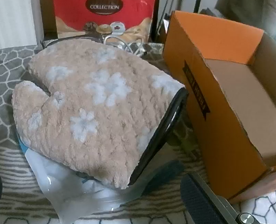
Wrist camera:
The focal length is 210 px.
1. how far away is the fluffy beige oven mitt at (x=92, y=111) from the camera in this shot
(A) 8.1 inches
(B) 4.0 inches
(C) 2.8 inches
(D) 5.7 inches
(A) 8.1 inches
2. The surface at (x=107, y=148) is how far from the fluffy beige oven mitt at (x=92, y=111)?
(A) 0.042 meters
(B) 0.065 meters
(A) 0.042 meters
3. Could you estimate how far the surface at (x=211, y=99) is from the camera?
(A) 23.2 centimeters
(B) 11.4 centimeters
(A) 23.2 centimeters
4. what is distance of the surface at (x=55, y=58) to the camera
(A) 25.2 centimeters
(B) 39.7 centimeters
(A) 25.2 centimeters
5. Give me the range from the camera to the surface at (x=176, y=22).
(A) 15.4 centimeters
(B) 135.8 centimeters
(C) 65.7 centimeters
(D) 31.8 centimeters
(D) 31.8 centimeters
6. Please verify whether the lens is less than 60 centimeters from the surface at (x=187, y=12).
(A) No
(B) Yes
(B) Yes
